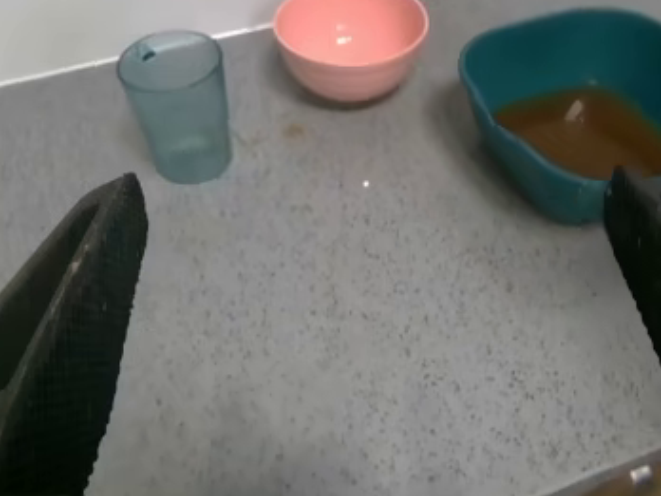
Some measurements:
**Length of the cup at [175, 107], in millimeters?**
Somewhere around 128 mm.

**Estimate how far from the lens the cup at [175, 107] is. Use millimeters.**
Maybe 482 mm.

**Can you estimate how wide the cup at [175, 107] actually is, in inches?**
Looks like 3.0 in.

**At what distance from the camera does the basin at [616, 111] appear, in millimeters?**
Close to 579 mm.

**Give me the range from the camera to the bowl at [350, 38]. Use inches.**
That's 25.2 in.

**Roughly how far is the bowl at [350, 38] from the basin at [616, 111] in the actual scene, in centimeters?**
It's about 27.1 cm.

